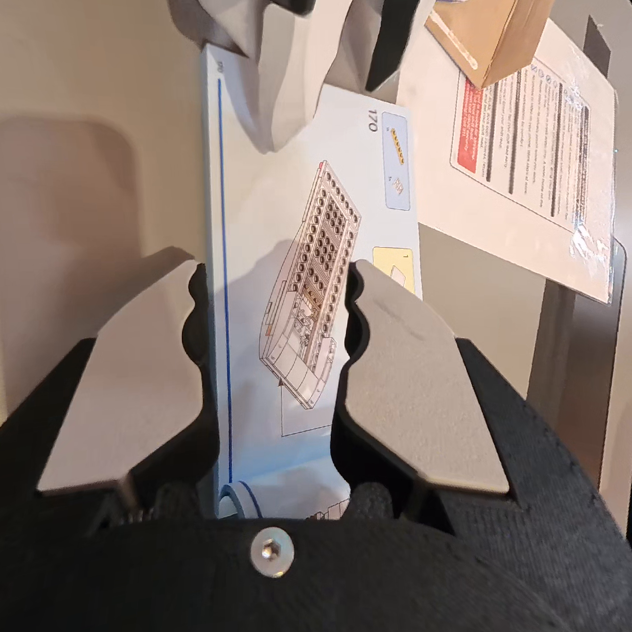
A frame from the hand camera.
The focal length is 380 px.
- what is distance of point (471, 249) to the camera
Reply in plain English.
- By my estimate, point (471, 249) is 262 mm from the camera.
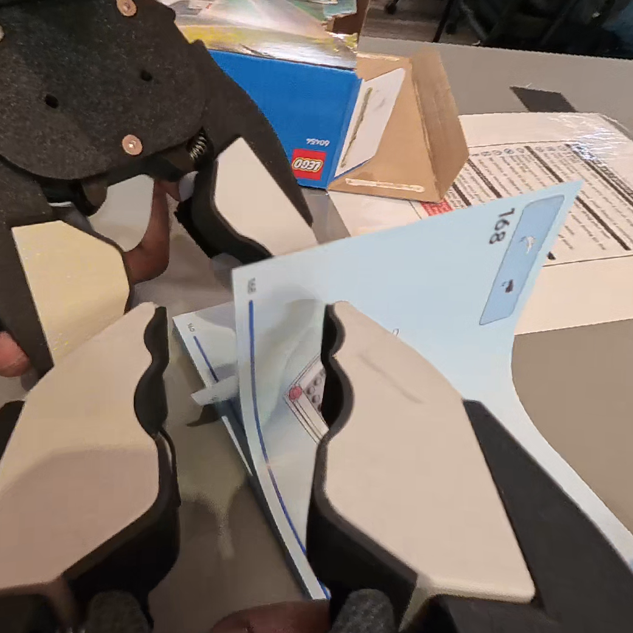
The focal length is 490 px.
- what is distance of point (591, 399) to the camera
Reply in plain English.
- By my estimate, point (591, 399) is 256 mm from the camera.
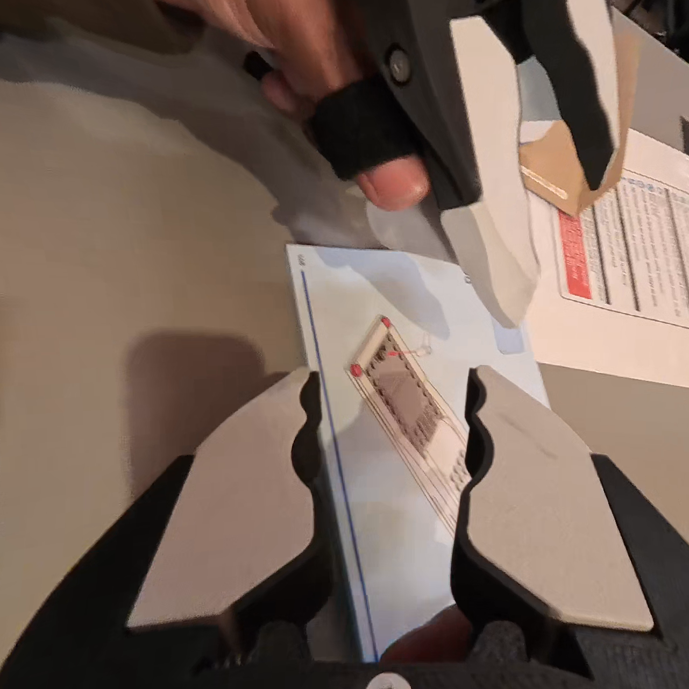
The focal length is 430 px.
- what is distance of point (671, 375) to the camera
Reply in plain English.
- By my estimate, point (671, 375) is 262 mm from the camera.
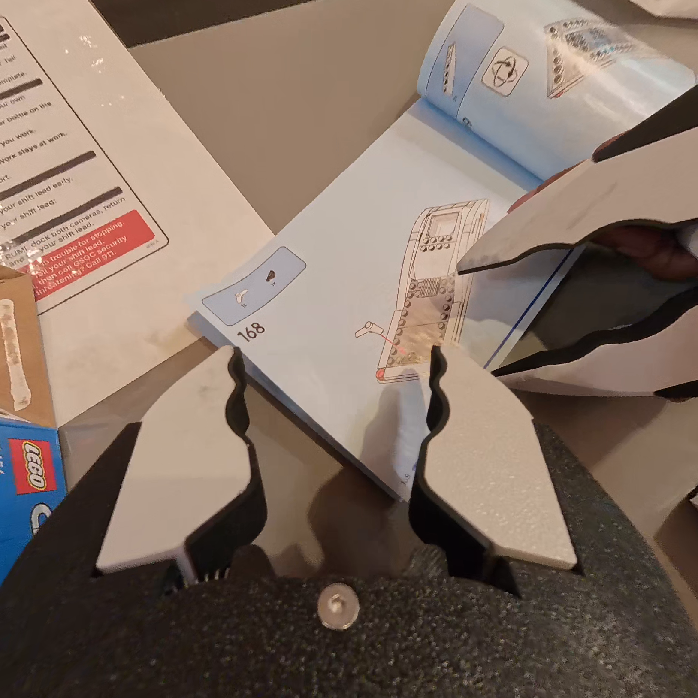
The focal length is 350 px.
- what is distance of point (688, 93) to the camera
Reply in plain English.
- By my estimate, point (688, 93) is 110 mm from the camera.
